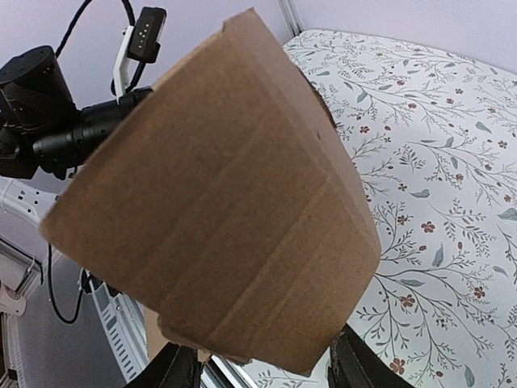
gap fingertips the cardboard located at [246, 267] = 0.05 m.
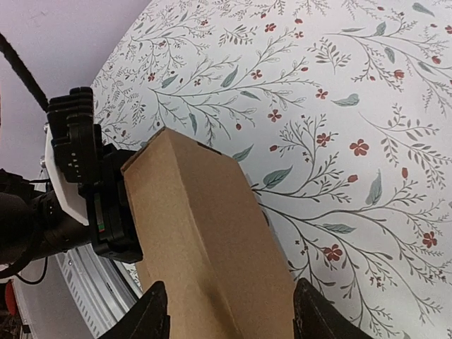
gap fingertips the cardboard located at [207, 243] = 0.03 m.
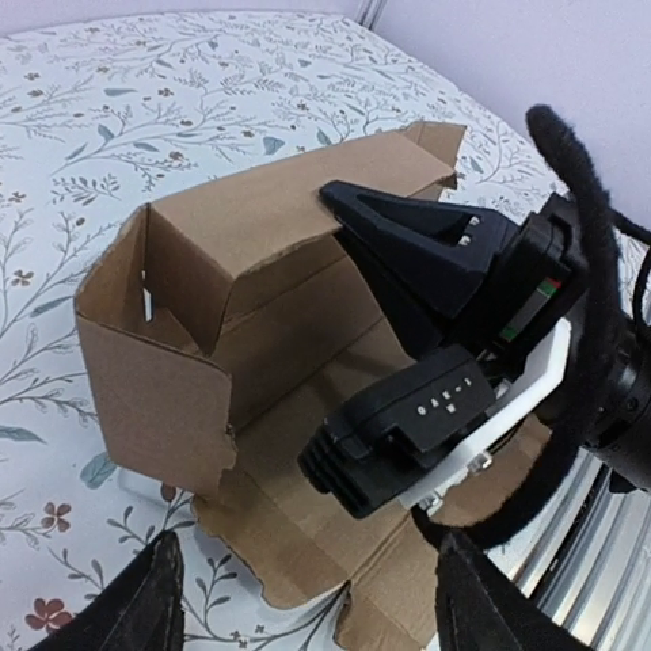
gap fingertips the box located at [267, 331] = 0.17 m.
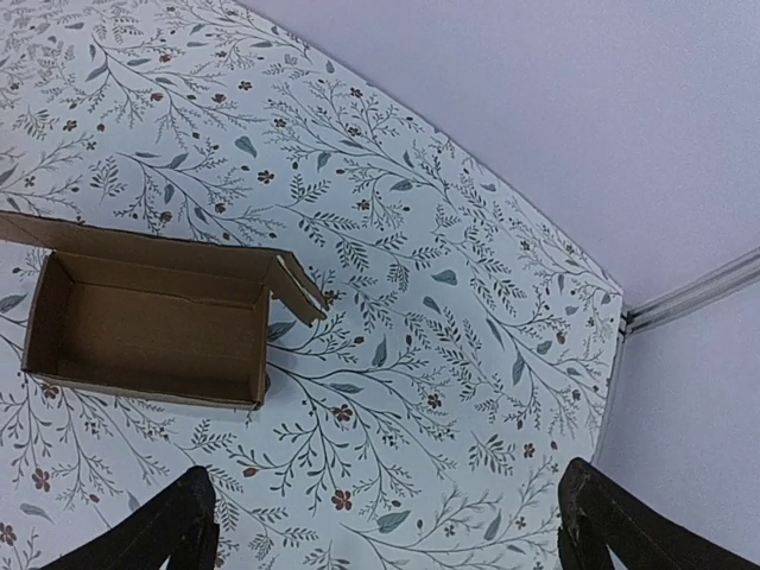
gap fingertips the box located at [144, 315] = 0.28 m.
